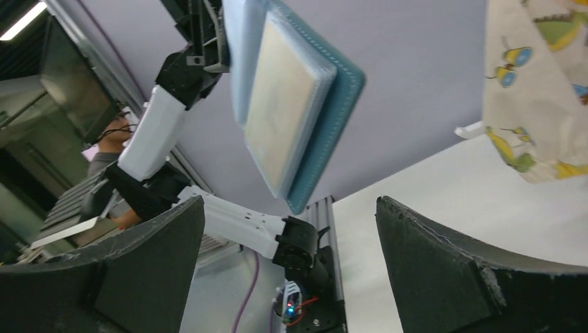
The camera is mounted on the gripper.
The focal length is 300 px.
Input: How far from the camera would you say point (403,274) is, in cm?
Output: About 11.2 centimetres
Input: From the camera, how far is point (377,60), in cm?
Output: About 69.2 centimetres
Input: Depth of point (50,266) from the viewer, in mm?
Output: About 63 millimetres
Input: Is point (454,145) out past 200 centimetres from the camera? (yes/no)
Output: No
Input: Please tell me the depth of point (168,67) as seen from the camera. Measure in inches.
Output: About 15.2 inches
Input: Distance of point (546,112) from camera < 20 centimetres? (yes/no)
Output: No
